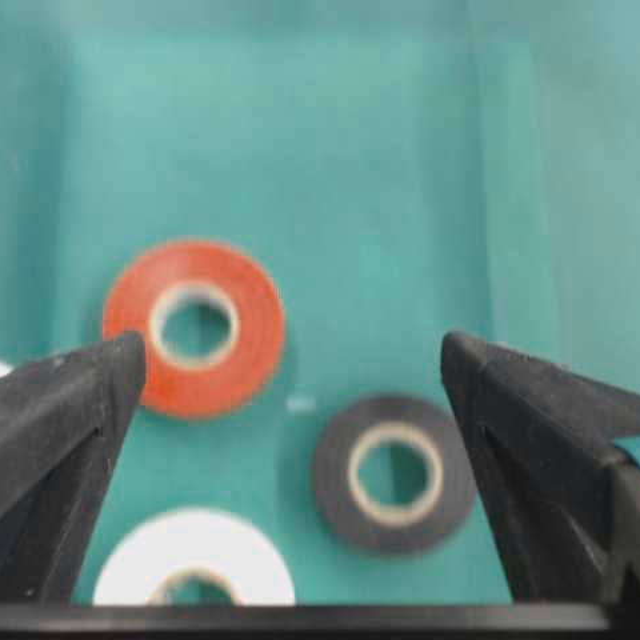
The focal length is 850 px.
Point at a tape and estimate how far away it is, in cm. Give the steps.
Pixel: (216, 547)
Edges: (109, 556), (280, 556)
Apparent size = 280 - 109 = 171 px
Real size: about 6.7 cm
Depth = focal length * real size / apparent size = 850 * 6.7 / 171 = 33.3 cm
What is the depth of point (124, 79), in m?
0.41
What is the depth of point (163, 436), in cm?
36.4
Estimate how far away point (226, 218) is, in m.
0.39
